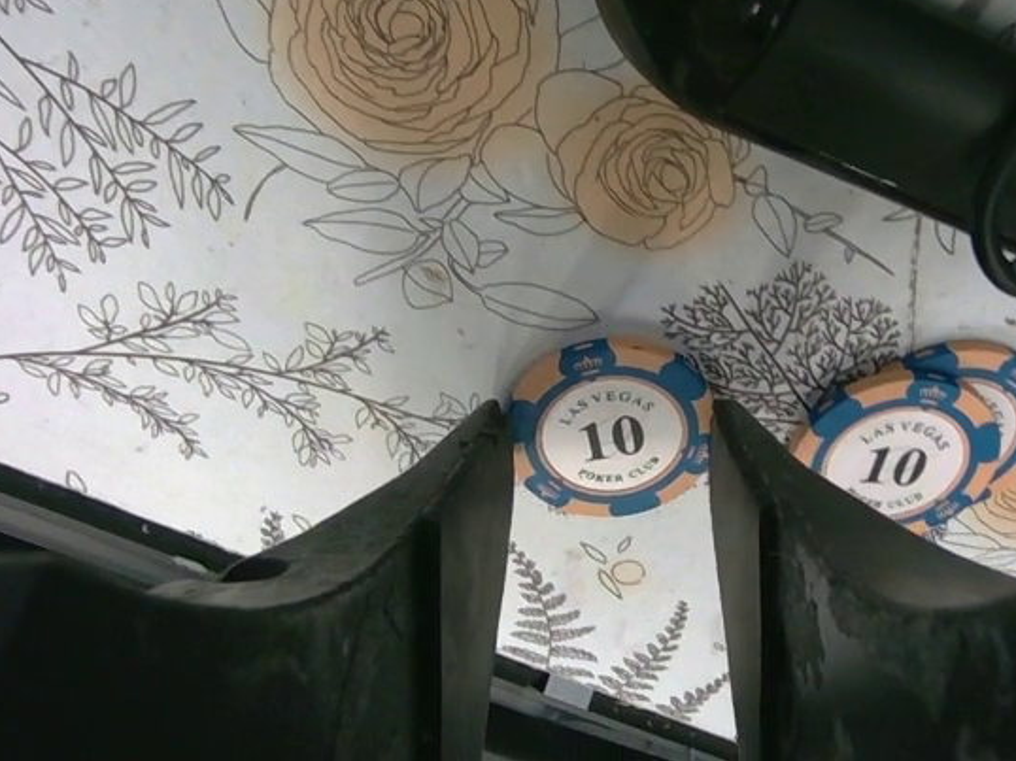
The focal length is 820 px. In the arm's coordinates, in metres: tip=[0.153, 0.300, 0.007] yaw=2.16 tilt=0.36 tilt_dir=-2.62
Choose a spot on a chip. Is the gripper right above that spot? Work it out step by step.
Chip: at (610, 412)
Where the gripper would land: (611, 419)
Gap right in the image: about 0.001 m
Gap up in the image: about 0.001 m
Image right, in the arm's axes = (cos(yaw), sin(yaw)) = (cos(2.16), sin(2.16)) = (-0.556, 0.831)
Image up, in the arm's axes = (-sin(yaw), cos(yaw)) = (-0.831, -0.556)
Move = gap right * image right + gap up * image up = 0.001 * (-0.556, 0.831) + 0.001 * (-0.831, -0.556) = (-0.001, 0.000) m
Goal = tip + move = (0.153, 0.300) + (-0.001, 0.000) = (0.152, 0.300) m
Distance to move = sqrt((-0.001)^2 + 0.000^2) = 0.001 m
Lined up (within 0.02 m)? 0.001 < 0.02, so yes
